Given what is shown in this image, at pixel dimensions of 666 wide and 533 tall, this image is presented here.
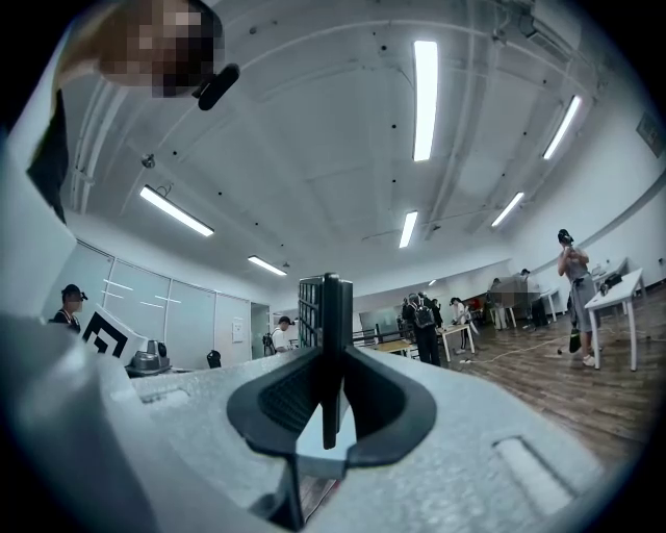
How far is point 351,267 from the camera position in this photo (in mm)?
4625

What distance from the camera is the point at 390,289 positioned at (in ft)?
13.646

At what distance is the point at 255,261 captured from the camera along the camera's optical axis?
9.466ft

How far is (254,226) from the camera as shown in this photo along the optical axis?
3167mm

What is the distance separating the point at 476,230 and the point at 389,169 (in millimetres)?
3611

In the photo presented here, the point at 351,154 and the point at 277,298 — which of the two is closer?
the point at 351,154

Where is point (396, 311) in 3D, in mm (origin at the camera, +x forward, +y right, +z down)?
(8327, 3400, 2550)

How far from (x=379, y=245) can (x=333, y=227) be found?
1658 millimetres

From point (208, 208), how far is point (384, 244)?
174.27 inches

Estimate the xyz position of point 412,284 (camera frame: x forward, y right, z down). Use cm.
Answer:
(404.5, 208.6, 50.2)

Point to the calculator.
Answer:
(324, 312)

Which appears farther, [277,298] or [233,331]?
[277,298]

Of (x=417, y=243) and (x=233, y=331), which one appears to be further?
(x=417, y=243)

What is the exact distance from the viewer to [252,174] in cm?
209.8

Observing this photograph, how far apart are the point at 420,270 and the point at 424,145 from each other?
350.5 centimetres

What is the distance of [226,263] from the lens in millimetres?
3384

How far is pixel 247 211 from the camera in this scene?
2.779m

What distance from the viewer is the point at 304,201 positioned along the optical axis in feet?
9.287
